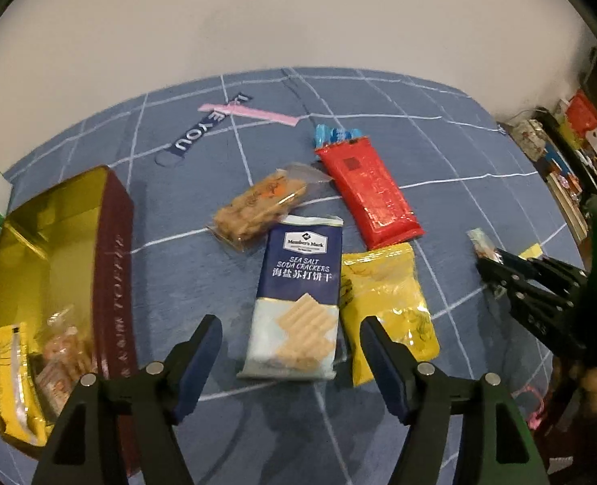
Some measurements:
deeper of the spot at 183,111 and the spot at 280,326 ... The spot at 183,111
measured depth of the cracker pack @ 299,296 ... 0.153 metres
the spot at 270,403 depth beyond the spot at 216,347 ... 0.037 metres
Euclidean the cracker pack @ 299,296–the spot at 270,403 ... 0.074 metres
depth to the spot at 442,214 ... 0.223 metres
